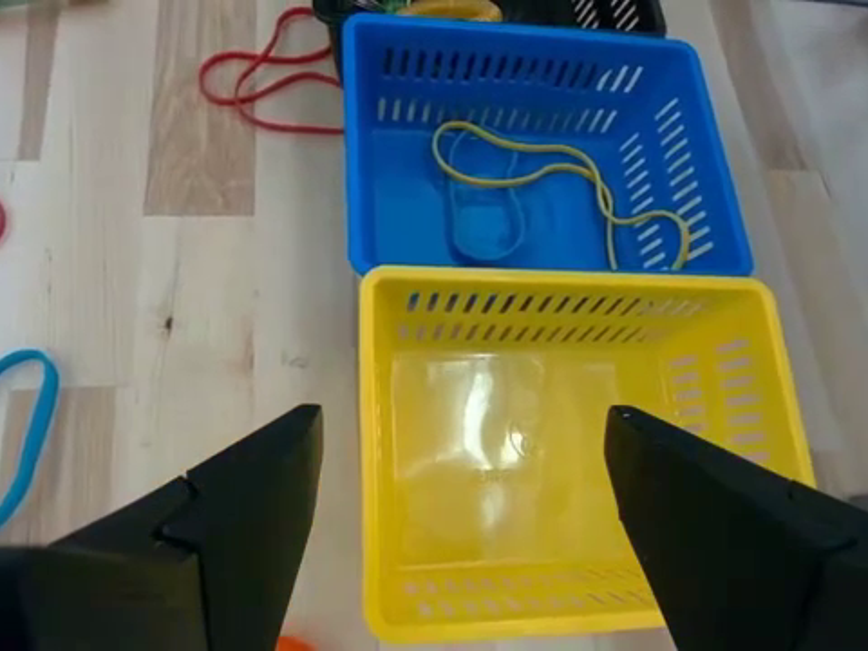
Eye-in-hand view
> Along the gripper's pointing direction, how far is the fingertip plane from the yellow basket seen at [507, 351] in inches? Tell me briefly.
Estimated 5.4 inches.
> Is the gripper currently to the right of the blue basket seen at [599, 91], so that it must move left? Yes or no?
no
> Before grasping, in my camera's picture, do I need to go up or down to point straight at the blue basket seen at [599, 91]? Answer in a sentence.
Move up in the image.
> Does aligning the hand with the yellow basket seen at [507, 351] involve moving right? Yes or no?
yes
> How much more must the gripper move forward for its fingers to be level with the blue basket seen at [599, 91] in inches? Answer in a sentence.
I'd say 7.7 inches.
